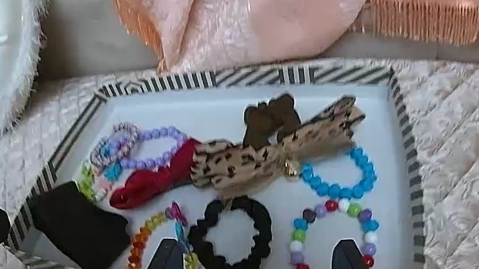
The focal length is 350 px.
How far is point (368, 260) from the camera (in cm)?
21.4
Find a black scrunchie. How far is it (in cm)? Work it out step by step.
Position in the image: (216, 265)
Endpoints: (190, 244), (271, 231)
Apparent size = √((271 - 190)² + (244 - 231)²) = 82 px
True size ≈ 6.0 cm
Depth = focal length · true size / apparent size = 350 · 6.0 / 82 = 25.6 cm
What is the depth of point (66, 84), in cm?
54.2
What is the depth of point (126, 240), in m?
0.256
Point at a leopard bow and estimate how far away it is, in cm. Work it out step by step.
Position in the image: (225, 165)
Endpoints: (191, 179), (356, 125)
Apparent size = √((356 - 191)² + (179 - 125)²) = 174 px
True size ≈ 13.8 cm
Depth = focal length · true size / apparent size = 350 · 13.8 / 174 = 27.8 cm
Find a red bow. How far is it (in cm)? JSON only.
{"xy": [144, 183], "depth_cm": 28.0}
